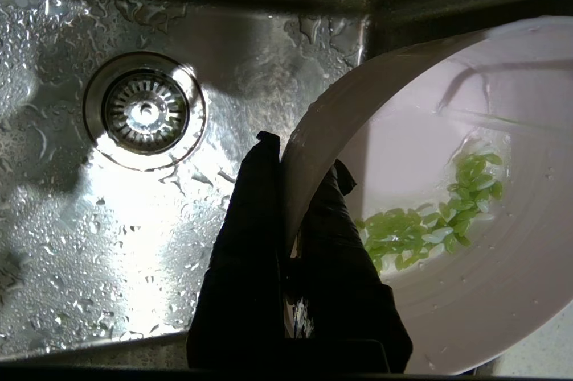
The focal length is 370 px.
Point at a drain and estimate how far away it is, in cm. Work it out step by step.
Location: (144, 108)
Opposite edges: (85, 122), (203, 100)
Size in pixels = √((203 - 85)² + (122 - 100)²) = 120 px
Actual size ≈ 12.2 cm
Distance from the camera = focal length × actual size / size in pixels = 370 × 12.2 / 120 = 37.6 cm
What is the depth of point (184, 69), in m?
0.384
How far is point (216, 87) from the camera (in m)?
0.397
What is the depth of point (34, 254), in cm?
39.4
